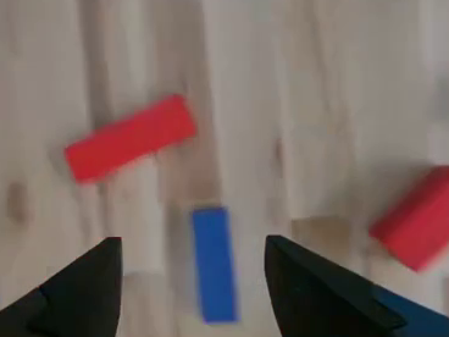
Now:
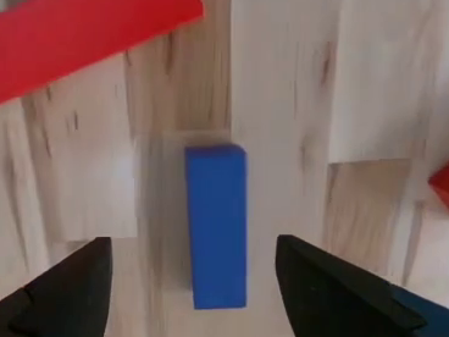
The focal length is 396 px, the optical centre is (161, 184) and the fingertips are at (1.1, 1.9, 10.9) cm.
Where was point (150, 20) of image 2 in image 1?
[167, 134]
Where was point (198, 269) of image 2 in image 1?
[204, 293]
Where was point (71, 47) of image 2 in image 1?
[124, 150]
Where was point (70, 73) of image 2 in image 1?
[124, 165]
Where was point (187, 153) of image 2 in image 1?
[194, 213]
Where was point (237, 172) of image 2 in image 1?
[227, 225]
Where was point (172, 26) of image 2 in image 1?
[179, 137]
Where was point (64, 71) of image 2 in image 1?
[121, 163]
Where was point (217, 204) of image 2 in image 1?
[212, 244]
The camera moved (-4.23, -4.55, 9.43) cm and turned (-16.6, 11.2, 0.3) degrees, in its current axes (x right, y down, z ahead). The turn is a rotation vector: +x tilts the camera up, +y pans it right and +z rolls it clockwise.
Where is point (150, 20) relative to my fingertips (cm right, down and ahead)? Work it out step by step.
In image 1: (167, 134)
Lens distortion: small
Corrected for the turn = (167, 134) rotated by (16.6, -11.2, -0.3) degrees = (85, 7)
Shift in x = 85 - 150 = -65 px
Pixels from centre = 85 - 161 = -76 px
Depth = (focal length * move right - pixels from centre * move ahead) / shift = (396 * (-4.23) - (-76) * 9.43) / (-65) = (-1675.08 - (-716.68)) / (-65) = -958.4 / (-65) = 14.7 cm
Right of the camera = (x - centre x) * depth / focal length = (150 - 161) * 14.7 / 396 = -0.4 cm
Down from the camera = (y - centre y) * depth / focal length = (20 - 184) * 14.7 / 396 = -6.1 cm
Offset = (right, down, depth) - fingertips = (-0.4, -6.1, 14.7) - (1.1, 1.9, 10.9) = (-1.5, -8.0, 3.8) cm
If I closed now, would that point be between the fingertips? no
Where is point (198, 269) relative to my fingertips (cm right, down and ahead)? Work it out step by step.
In image 1: (204, 293)
Lens distortion: small
Corrected for the turn = (204, 293) rotated by (16.6, -11.2, -0.3) degrees = (126, 175)
Shift in y = 175 - 269 = -94 px
Pixels from centre = 175 - 184 = -9 px
Depth = (focal length * move down - pixels from centre * move ahead) / shift = (396 * (-4.55) - (-9) * 9.43) / (-94) = (-1801.8 - (-84.87)) / (-94) = -1716.93 / (-94) = 18.3 cm
Right of the camera = (x - centre x) * depth / focal length = (198 - 161) * 18.3 / 396 = 1.7 cm
Down from the camera = (y - centre y) * depth / focal length = (269 - 184) * 18.3 / 396 = 3.9 cm
Offset = (right, down, depth) - fingertips = (1.7, 3.9, 18.3) - (1.1, 1.9, 10.9) = (0.6, 2.0, 7.4) cm
If I closed now, would that point be between the fingertips? no
